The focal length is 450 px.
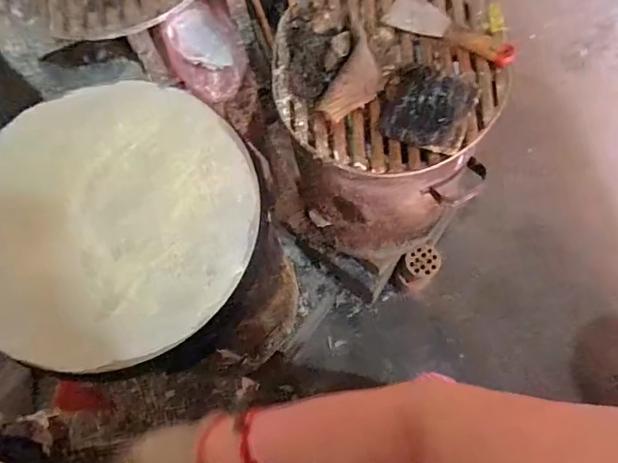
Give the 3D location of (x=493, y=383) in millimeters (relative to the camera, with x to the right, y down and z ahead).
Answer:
(543, 447, 1241)

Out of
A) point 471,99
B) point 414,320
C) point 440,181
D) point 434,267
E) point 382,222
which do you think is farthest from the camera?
point 414,320

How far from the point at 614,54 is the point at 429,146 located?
133.4cm

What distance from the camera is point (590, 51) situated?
1621 mm

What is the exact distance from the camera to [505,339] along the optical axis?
1233 mm

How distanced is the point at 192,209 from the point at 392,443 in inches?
14.44

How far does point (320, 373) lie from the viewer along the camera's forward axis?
123.9 cm

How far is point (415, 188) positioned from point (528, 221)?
48.41 inches

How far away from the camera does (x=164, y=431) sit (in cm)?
41.6

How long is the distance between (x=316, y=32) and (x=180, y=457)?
0.609 meters

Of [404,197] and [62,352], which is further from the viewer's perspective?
[404,197]

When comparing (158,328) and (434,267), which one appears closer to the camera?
(158,328)

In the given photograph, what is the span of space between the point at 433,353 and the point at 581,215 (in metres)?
0.829

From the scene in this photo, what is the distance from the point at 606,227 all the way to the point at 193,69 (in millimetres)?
1471

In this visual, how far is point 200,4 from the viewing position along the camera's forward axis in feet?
2.845

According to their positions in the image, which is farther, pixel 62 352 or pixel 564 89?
pixel 564 89

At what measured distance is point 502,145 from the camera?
6.029 ft

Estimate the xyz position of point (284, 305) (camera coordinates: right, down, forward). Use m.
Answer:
(-0.044, 0.149, 0.877)

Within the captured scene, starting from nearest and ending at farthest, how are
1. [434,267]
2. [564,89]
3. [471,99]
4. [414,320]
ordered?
[471,99] → [434,267] → [414,320] → [564,89]

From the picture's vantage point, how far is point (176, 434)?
41.2cm

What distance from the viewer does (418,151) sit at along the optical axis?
68.6 centimetres

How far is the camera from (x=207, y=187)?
0.595m

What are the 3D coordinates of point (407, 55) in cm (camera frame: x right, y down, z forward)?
(16.3, -27.8, 75.7)
